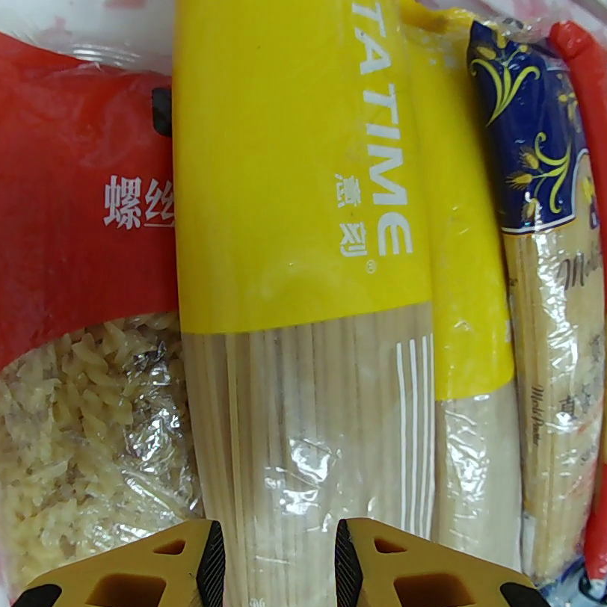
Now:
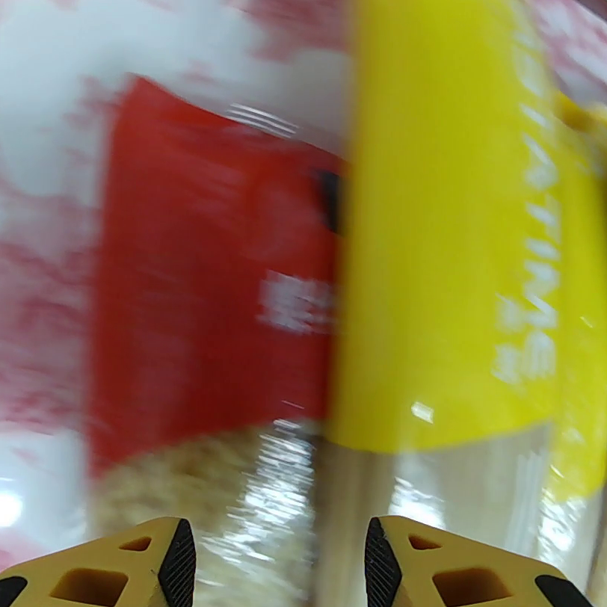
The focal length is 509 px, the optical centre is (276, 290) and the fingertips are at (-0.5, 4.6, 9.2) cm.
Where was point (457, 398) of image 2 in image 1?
[303, 278]
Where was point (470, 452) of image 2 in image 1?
[328, 334]
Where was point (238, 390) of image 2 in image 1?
[91, 290]
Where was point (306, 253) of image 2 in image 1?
[146, 158]
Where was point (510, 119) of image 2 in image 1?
[339, 18]
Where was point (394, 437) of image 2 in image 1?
[238, 319]
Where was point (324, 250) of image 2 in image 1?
[162, 154]
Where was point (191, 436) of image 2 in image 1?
[53, 340]
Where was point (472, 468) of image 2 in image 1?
[336, 351]
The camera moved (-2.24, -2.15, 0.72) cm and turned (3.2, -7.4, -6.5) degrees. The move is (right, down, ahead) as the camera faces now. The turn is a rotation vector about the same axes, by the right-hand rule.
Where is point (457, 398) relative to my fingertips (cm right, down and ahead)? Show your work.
Same point in image 1: (303, 278)
Lens distortion: too large to triangulate
Estimated depth ≈ 11.7 cm
Right of the camera ≈ 4.4 cm
Down from the camera ≈ 2.7 cm
From the fingertips = (right, down, depth) - fingertips = (4.4, 2.7, 11.7) - (-0.5, 4.6, 9.2) = (4.9, -1.9, 2.5) cm
Would closing now pinch that exact spot? no
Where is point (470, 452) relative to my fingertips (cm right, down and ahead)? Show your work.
Same point in image 1: (328, 334)
Lens distortion: too large to triangulate
Estimated depth ≈ 12.1 cm
Right of the camera ≈ 5.1 cm
Down from the camera ≈ 4.3 cm
From the fingertips = (right, down, depth) - fingertips = (5.1, 4.3, 12.1) - (-0.5, 4.6, 9.2) = (5.6, -0.3, 2.9) cm
Would closing now pinch that exact spot? no
